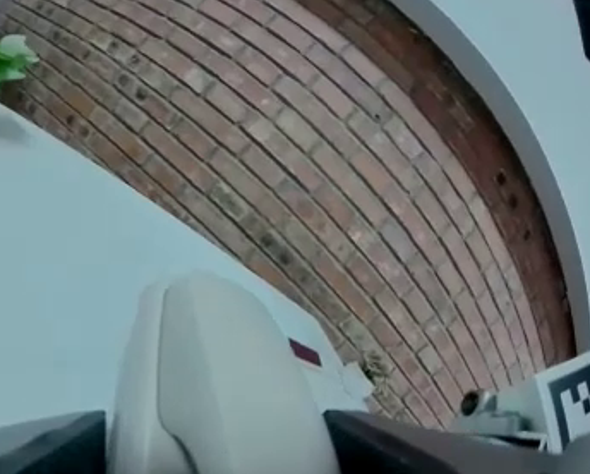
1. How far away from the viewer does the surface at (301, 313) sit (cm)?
52.3 centimeters
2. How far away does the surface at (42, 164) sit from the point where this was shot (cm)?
18.1 centimeters
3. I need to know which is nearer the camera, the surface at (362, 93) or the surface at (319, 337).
The surface at (319, 337)
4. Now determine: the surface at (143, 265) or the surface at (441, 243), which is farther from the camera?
The surface at (441, 243)
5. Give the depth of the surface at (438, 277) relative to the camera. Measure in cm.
68.4 centimeters
